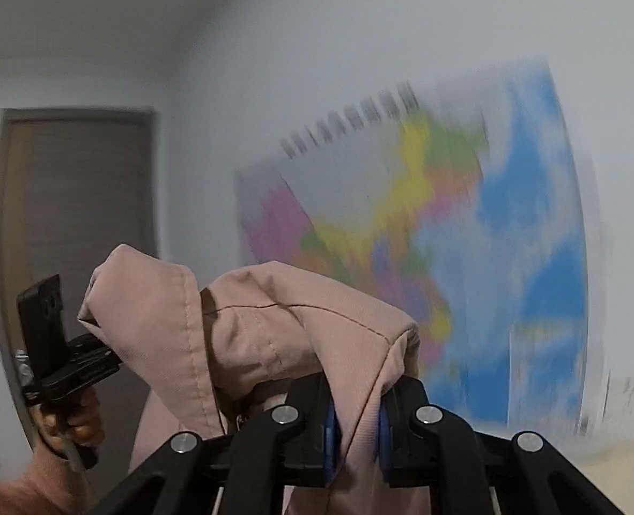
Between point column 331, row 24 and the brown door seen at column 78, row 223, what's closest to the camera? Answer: Point column 331, row 24
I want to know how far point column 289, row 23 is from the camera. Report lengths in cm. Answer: 85.4 cm
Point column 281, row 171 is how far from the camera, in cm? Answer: 90.5 cm
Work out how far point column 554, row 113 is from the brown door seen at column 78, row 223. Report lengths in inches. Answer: 74.4 in
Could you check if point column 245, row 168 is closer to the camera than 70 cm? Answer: No
